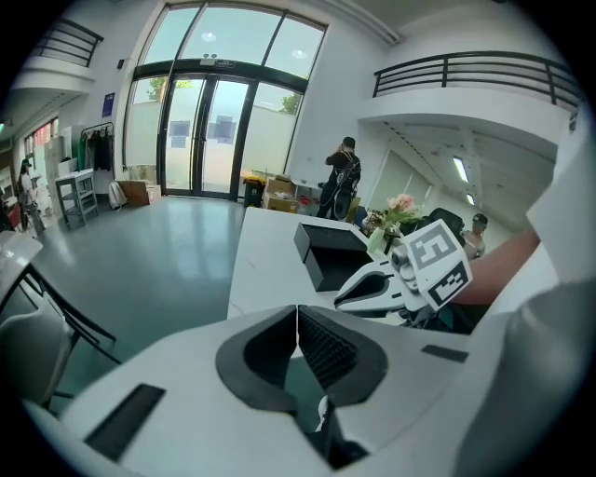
Find the depth of point [385, 203]. Tell me briefly.
389 cm or so.
How much greater is the camera distance to point [345, 168] than to point [385, 252]? Tell me briefly.
It's 58 cm deeper.
Is point [230, 202] farther from the camera than point [422, 183]? (yes/no)
No
Is point [360, 138] farther from the camera than point [405, 244], or is it the other way around? Tell me briefly.
Point [360, 138], it's more distant.
Checking: how far is point [405, 244] from point [385, 252]? Tell me briefly.
About 141 cm.
Please determine how far apart point [385, 203] and point [345, 168] are. Tell me briefly.
Around 279 cm.
Quick check: how far is point [230, 202] from point [422, 183]? Tell me briefly.
approx 610 cm
